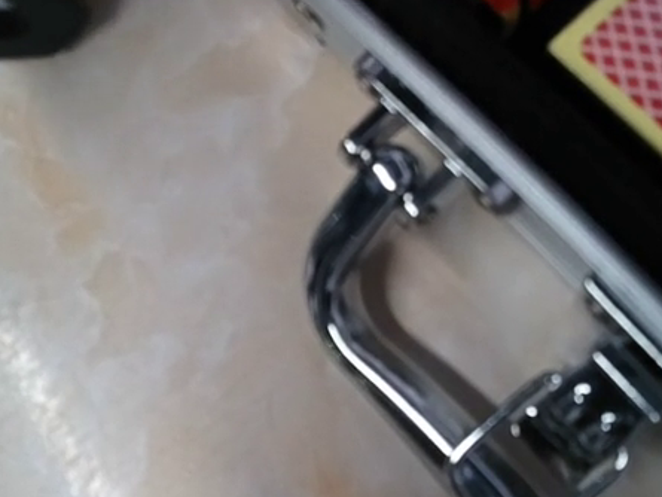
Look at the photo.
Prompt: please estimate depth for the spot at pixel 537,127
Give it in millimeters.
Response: 108mm

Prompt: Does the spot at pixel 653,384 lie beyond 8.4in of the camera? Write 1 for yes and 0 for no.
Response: 0

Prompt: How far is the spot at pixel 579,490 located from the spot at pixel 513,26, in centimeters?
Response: 7.5cm

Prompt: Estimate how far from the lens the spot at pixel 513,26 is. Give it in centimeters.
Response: 12.1cm

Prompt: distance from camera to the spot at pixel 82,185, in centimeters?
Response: 16.3cm

